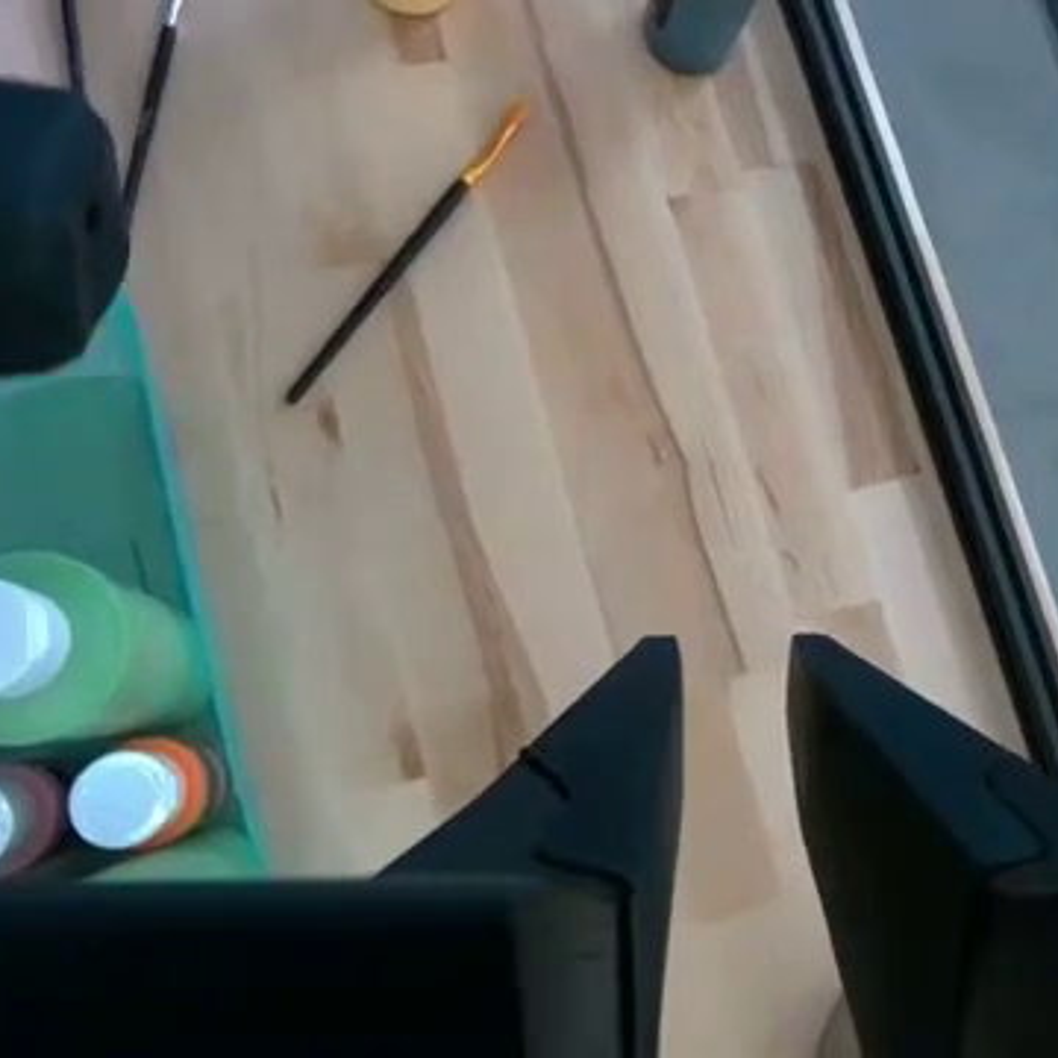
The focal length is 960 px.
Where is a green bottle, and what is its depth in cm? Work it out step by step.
Position in the image: (54, 659)
Edges: (40, 553), (63, 740)
Size in the image = sqrt((63 - 40)**2 + (740 - 553)**2) = 188 px
Real size ~ 4.8 cm
Distance = focal length * real size / size in the image = 960 * 4.8 / 188 = 24.5 cm
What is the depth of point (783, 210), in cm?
48.8
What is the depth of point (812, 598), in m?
0.449
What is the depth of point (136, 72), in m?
0.416
